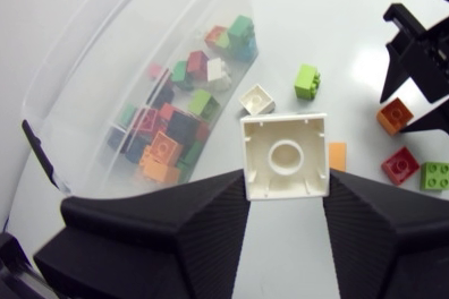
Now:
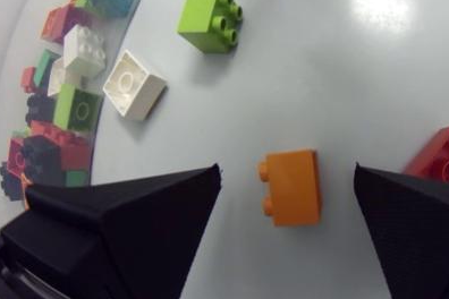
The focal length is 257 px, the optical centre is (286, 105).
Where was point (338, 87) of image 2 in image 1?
[357, 125]
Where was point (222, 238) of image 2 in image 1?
hidden
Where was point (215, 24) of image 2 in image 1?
[312, 86]
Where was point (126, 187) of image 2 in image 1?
on the gripper
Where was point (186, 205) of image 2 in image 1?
on the gripper
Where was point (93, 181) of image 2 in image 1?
[204, 151]
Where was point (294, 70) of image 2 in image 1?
[339, 114]
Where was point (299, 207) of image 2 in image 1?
[338, 165]
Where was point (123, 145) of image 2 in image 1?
[237, 133]
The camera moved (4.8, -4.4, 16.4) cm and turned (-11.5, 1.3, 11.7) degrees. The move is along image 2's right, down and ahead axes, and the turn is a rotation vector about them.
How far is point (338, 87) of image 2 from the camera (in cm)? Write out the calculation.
In image 1: (357, 125)
Lens distortion: small
With the camera's turn undone = (357, 125) rotated by (11.5, -1.3, -11.7) degrees = (349, 59)
Disparity in y = 59 - 87 = -28 px
Pixels from centre = 59 - 105 = -46 px
Depth = (focal length * move down - pixels from centre * move ahead) / disparity = (257 * (-4.4) - (-46) * 16.4) / (-28) = (-1130.8 - (-754.4)) / (-28) = -376.4 / (-28) = 13.4 cm
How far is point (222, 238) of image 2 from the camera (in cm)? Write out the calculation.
In image 1: hidden, so can't triangulate
Estimated depth: about 13.2 cm
